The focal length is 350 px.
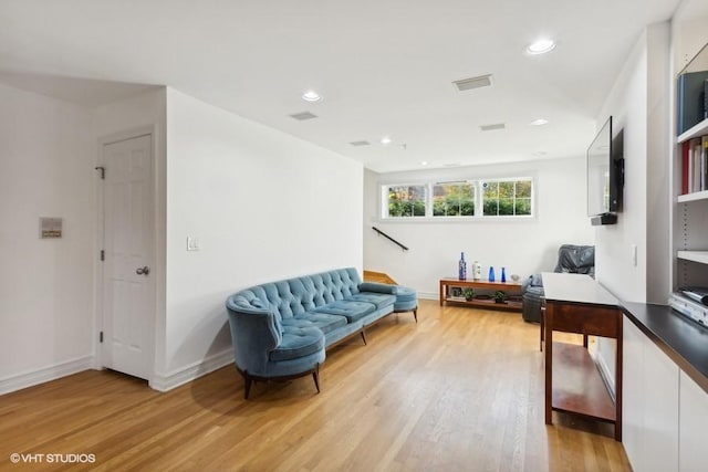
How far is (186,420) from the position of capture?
7.84ft

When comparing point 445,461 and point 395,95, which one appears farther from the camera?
point 395,95

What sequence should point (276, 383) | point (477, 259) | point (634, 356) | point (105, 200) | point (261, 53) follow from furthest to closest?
point (477, 259), point (105, 200), point (276, 383), point (261, 53), point (634, 356)

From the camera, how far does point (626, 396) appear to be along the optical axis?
2.02 m

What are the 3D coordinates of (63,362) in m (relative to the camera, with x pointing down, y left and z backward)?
(1.12, 2.57, -3.12)

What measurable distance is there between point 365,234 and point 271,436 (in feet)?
17.2

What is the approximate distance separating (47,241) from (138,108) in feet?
4.56

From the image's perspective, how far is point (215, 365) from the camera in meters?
3.27

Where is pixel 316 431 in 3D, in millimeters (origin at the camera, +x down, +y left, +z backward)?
(1257, 238, -2264)

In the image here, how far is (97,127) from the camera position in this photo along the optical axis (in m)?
3.29

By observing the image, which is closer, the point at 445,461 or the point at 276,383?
the point at 445,461

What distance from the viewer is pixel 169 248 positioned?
2.83 metres

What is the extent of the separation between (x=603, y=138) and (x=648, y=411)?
201 cm

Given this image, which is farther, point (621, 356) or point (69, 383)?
point (69, 383)

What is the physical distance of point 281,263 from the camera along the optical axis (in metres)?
4.03

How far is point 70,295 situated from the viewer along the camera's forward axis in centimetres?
318

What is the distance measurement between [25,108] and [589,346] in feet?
18.9

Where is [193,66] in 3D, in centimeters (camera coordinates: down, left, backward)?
(-118, 113, -246)

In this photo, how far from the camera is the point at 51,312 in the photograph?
305 centimetres

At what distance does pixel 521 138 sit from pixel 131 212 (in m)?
4.34

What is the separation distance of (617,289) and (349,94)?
2.57 meters

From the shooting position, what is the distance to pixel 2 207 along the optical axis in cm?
276

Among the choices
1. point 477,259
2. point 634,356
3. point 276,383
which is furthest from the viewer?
point 477,259
